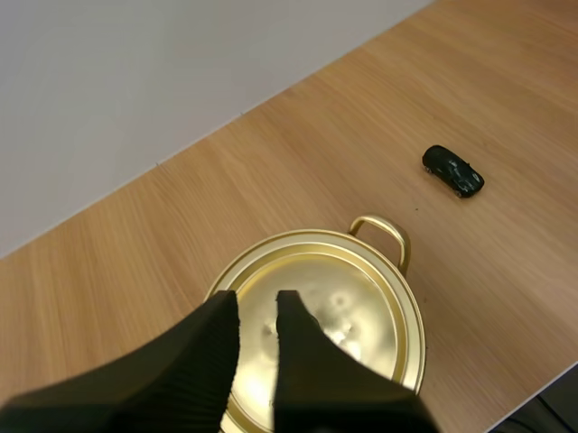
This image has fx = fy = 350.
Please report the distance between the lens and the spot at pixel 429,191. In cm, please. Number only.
37.0
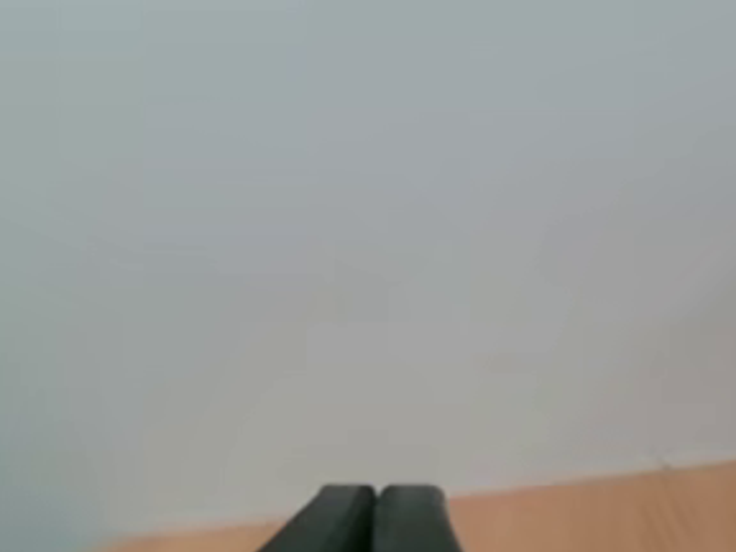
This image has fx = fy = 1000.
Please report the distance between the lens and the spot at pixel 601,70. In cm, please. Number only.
43.3
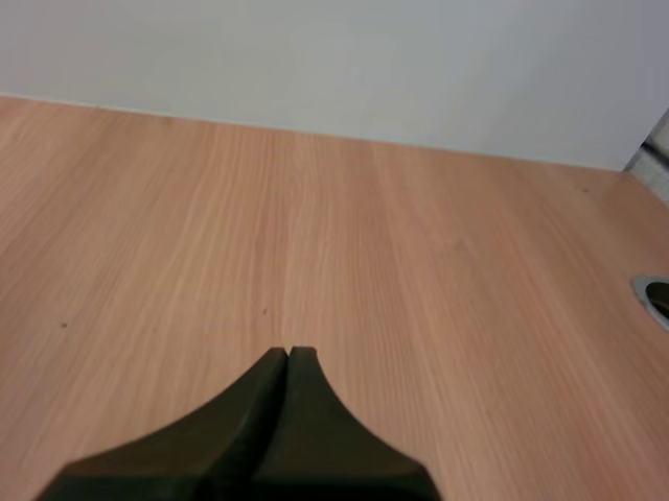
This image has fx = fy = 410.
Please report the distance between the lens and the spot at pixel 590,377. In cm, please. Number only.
26.2
